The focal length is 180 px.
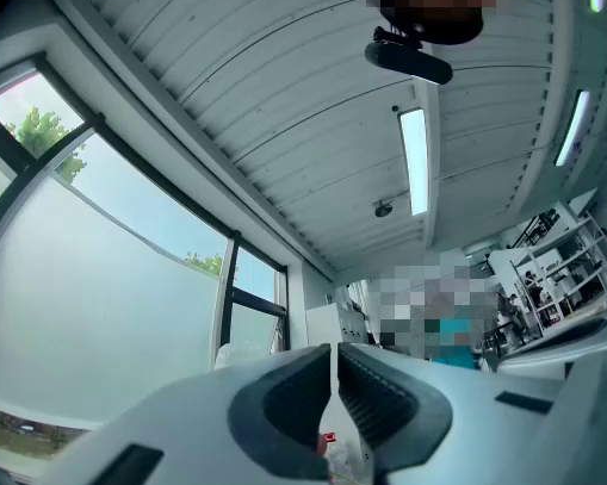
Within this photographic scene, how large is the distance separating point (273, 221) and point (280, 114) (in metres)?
1.10

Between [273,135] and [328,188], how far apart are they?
2.664 ft

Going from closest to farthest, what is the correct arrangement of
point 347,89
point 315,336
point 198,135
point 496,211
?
point 347,89, point 198,135, point 315,336, point 496,211

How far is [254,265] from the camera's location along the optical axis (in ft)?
7.44

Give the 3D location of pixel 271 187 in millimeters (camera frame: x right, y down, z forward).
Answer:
(-357, -599, 1951)

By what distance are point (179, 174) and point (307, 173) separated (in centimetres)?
119.8

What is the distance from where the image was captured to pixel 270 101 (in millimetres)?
1276

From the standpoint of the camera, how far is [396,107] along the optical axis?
1257 millimetres

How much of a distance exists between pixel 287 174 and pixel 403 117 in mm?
1190

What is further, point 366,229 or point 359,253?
point 359,253

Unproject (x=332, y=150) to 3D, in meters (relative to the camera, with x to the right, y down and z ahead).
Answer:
(0.255, -0.891, 1.629)

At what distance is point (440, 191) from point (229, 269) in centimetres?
273.4

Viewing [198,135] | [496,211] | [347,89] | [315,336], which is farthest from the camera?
[496,211]

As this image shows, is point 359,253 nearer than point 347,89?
No

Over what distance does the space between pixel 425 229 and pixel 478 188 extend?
105.1 centimetres

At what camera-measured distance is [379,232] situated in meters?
2.64

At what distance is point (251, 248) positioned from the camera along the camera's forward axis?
2207 millimetres

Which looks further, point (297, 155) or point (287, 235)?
point (287, 235)

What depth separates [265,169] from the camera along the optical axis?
1.78m

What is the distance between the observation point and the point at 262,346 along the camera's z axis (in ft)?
5.98

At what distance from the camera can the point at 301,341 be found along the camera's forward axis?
6.315 ft

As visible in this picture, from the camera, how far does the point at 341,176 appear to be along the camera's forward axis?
1862 mm

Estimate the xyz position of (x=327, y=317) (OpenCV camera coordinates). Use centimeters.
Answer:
(25.7, 85.6, 192.4)
